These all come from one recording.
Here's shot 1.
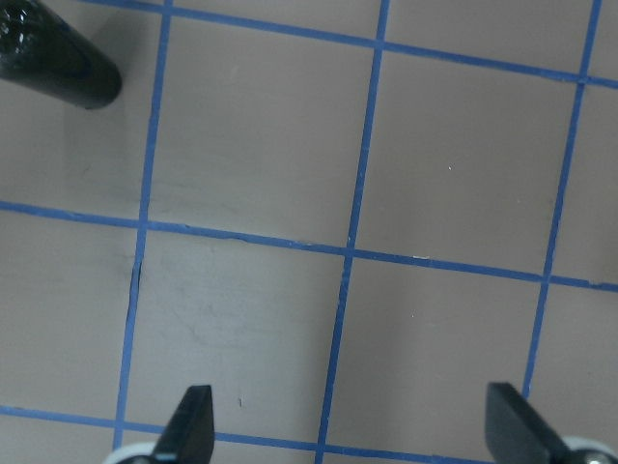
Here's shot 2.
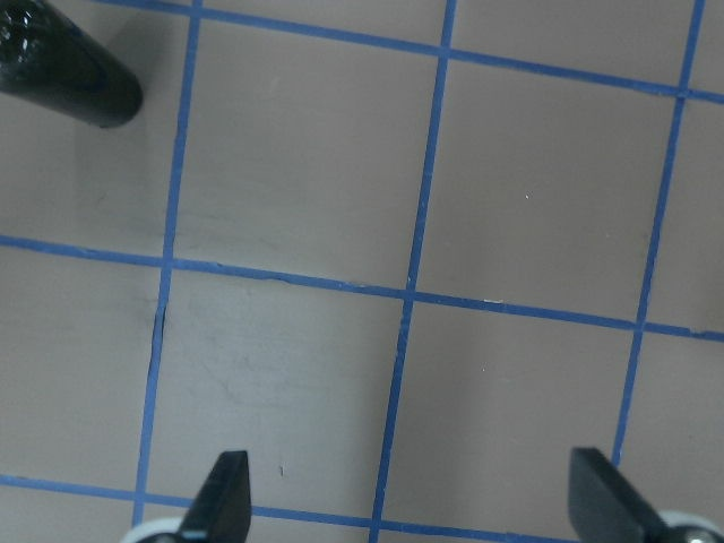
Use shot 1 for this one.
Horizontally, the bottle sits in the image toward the left.
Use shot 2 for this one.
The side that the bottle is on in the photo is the left.
